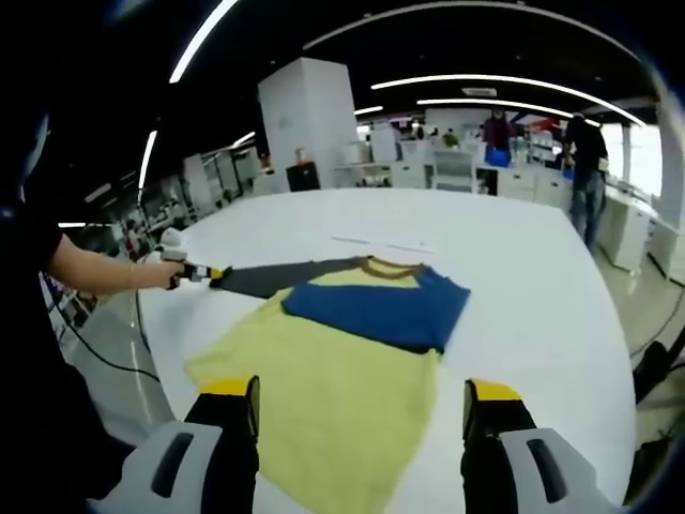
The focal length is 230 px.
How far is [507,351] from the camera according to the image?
0.798ft

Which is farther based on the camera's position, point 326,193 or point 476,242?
point 326,193

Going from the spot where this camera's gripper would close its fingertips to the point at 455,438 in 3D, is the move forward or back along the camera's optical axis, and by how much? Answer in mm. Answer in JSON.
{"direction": "forward", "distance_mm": 44}

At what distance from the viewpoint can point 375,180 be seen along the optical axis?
298.8cm

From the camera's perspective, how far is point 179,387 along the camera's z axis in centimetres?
25.8

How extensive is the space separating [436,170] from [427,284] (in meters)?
2.078

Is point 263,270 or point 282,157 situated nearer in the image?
point 263,270

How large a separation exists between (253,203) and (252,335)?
147.0cm

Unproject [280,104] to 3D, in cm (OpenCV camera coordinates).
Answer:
(-105.6, -240.2, 240.3)

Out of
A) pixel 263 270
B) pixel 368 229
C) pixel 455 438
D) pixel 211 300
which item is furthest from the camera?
pixel 368 229

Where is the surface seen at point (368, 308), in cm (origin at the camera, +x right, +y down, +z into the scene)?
(2.1, 5.5, 36.4)

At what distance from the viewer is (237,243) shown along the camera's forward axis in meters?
0.786

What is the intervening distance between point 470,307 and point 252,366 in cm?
35.0

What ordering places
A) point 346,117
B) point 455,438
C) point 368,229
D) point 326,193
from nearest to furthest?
1. point 455,438
2. point 368,229
3. point 326,193
4. point 346,117

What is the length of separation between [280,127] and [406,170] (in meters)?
1.920

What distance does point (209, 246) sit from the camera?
2.748 feet

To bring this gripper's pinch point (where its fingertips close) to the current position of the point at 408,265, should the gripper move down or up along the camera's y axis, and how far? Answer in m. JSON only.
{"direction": "up", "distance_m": 0.076}

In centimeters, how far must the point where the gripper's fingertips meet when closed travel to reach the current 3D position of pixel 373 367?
15.7

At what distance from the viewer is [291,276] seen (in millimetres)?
496

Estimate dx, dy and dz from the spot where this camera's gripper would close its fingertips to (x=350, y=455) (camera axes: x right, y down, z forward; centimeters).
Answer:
(-1.7, 12.8, 4.9)

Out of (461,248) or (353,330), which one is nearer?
(353,330)

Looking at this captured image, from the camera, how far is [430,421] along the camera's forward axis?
0.196 meters

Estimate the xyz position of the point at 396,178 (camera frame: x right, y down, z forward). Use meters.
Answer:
(0.448, -1.063, 2.316)

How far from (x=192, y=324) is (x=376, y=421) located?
42.7 cm

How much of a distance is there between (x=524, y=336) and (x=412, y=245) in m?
0.341

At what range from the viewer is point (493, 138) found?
220.1 cm

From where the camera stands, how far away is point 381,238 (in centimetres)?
59.9
